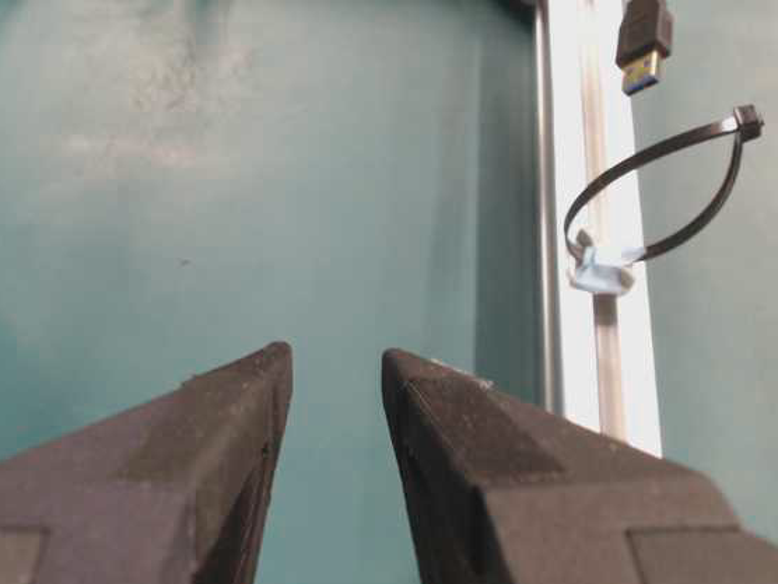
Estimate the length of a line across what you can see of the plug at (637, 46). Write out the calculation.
Physical size ≈ 1.5 cm
Edge pixels: (618, 44), (670, 51)
Apparent size = √((670 - 618)² + (51 - 44)²) = 52 px
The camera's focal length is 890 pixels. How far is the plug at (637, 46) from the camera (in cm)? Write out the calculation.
Depth = focal length × physical size / apparent size = 890 × 1.5 / 52 = 25.7 cm
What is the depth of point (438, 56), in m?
0.381
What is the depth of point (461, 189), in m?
0.348
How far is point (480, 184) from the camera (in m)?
0.350
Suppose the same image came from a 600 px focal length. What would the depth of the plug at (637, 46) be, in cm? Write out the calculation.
Depth = focal length × physical size / apparent size = 600 × 1.5 / 52 = 17.3 cm
